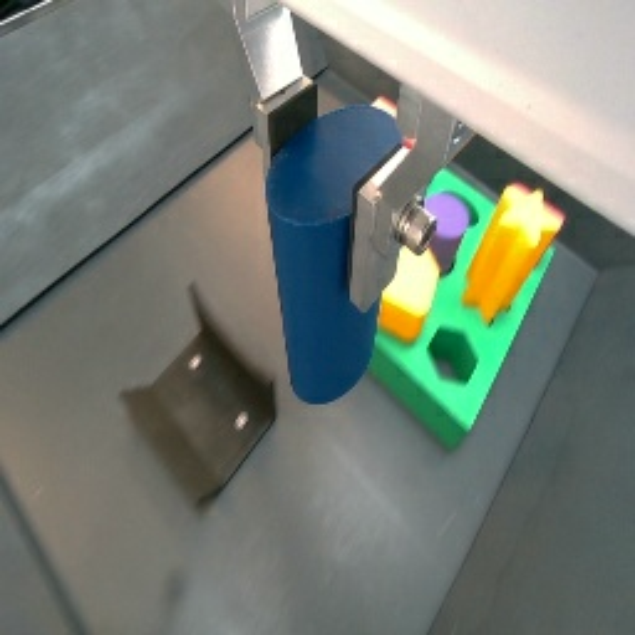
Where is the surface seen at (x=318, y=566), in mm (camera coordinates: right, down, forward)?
(8, 177, 363)

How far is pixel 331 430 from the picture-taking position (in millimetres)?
418

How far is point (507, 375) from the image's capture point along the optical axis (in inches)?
17.87

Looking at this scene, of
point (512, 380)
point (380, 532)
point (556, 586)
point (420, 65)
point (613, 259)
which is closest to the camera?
point (420, 65)

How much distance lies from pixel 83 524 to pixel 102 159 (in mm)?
333

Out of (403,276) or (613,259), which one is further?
(613,259)

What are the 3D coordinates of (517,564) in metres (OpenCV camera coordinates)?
(0.181, 0.162, 0.334)

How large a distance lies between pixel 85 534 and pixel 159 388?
0.123 metres

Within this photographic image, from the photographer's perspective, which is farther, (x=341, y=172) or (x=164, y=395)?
(x=164, y=395)

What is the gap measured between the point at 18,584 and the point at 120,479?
0.095 m

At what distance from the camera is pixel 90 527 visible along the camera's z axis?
1.209 feet

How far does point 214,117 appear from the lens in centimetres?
57.7

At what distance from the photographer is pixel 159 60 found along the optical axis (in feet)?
1.747

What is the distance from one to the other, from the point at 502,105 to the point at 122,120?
552 millimetres

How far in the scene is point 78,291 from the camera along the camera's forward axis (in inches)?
18.75

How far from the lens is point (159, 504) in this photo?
0.380 m

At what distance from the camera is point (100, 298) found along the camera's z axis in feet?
1.551

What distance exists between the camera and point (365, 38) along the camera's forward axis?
81 mm

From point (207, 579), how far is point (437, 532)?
22.4 cm

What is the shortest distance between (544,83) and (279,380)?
395 mm

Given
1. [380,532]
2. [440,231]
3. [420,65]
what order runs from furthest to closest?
[440,231] > [380,532] > [420,65]

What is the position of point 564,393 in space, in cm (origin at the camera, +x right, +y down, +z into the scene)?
(28.1, 6.3, 42.5)
